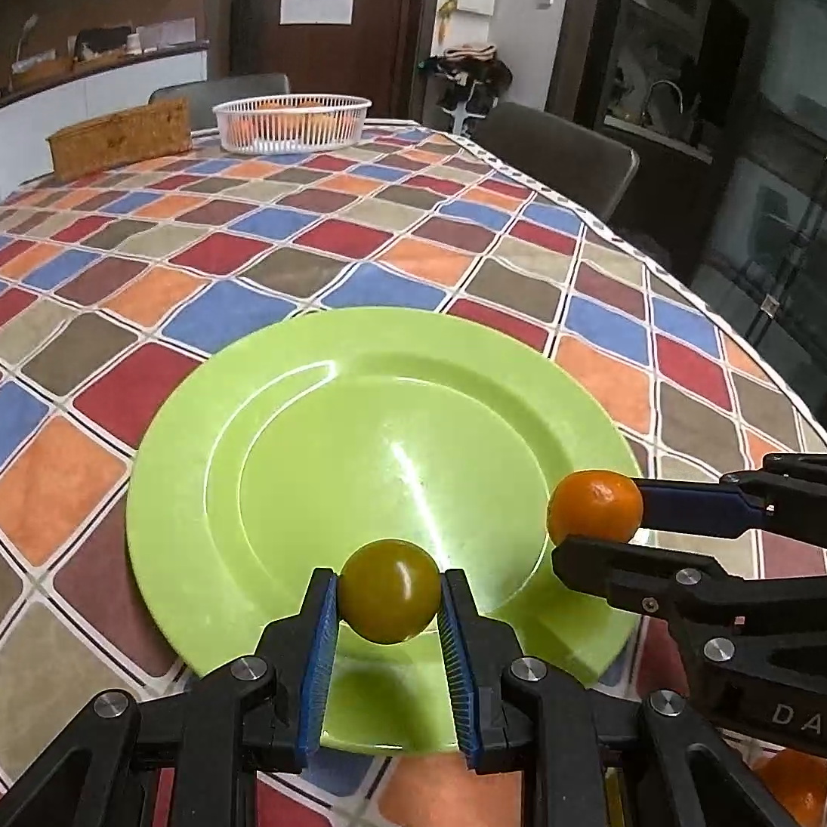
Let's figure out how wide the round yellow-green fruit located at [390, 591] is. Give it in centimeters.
2.5 centimeters
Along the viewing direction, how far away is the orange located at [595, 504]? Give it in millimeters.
135 millimeters
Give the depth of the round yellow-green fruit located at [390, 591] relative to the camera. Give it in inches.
4.2 inches
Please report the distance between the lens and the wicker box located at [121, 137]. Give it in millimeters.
527 millimeters
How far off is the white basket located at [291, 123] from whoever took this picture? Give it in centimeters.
54.3 centimeters
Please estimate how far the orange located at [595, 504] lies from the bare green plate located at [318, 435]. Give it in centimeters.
12.3 centimeters
